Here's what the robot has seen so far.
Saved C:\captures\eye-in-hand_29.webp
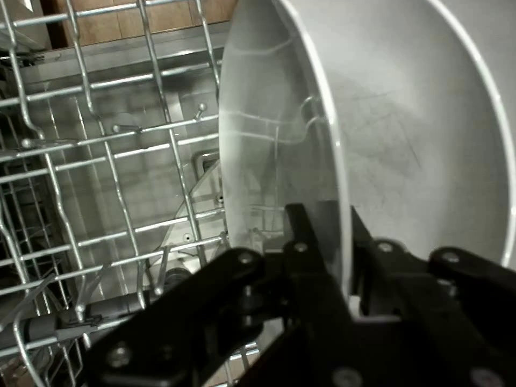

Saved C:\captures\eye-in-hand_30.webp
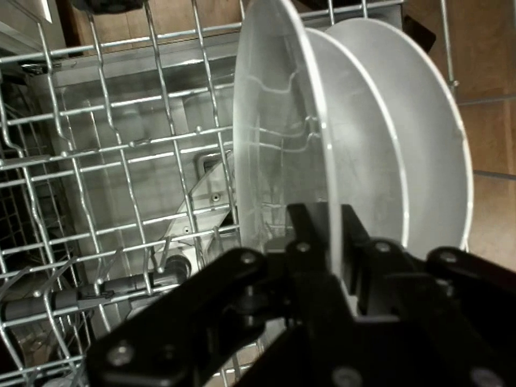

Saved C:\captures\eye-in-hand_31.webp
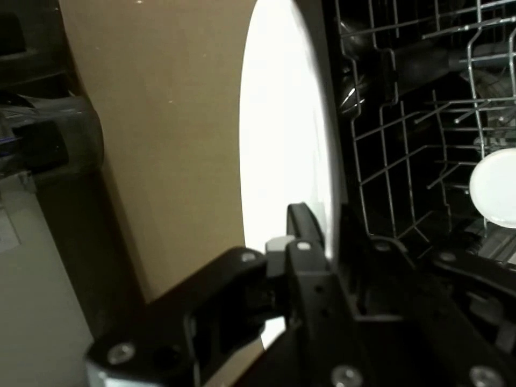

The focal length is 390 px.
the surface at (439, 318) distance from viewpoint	9 cm
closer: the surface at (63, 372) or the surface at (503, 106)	the surface at (503, 106)
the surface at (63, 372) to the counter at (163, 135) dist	65 cm
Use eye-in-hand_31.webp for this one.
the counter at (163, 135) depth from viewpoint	46 cm
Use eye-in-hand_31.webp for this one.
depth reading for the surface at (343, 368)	7 cm
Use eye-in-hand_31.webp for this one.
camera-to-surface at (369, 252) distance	13 cm
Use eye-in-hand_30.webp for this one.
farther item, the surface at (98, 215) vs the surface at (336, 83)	the surface at (98, 215)
